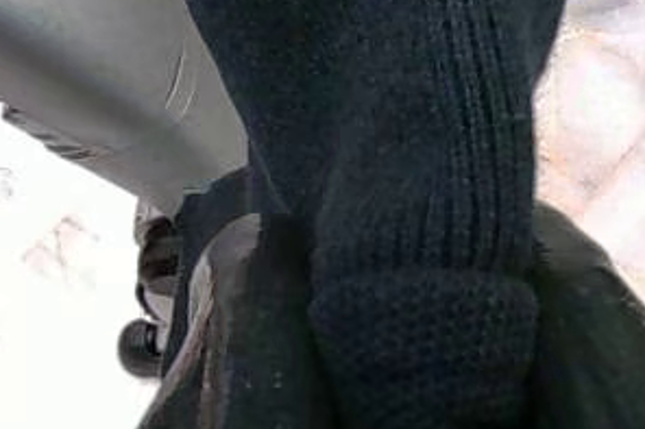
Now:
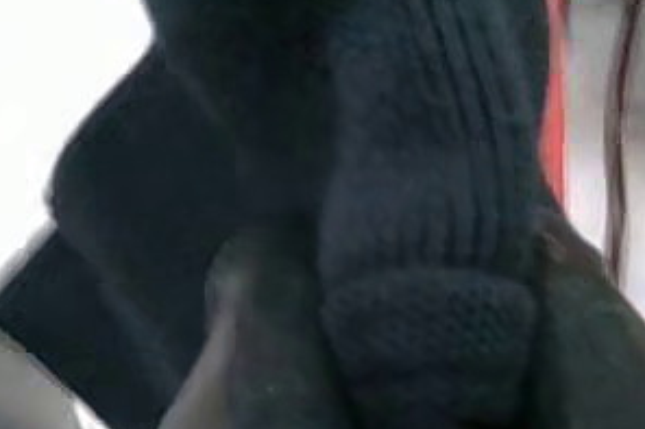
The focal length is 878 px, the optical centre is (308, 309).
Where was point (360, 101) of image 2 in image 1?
on the gripper
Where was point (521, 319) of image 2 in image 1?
on the gripper
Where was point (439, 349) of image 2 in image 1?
on the gripper
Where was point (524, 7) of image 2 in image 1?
on the gripper
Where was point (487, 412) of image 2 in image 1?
on the gripper
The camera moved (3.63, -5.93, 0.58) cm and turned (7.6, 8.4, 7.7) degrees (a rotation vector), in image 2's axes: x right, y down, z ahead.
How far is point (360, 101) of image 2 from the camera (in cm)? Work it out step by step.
Match in image 1: it moves with the camera, so can't triangulate
Depth ≈ 6.8 cm
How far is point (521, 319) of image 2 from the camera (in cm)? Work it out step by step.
Match in image 1: it moves with the camera, so can't triangulate
Depth ≈ 6.5 cm
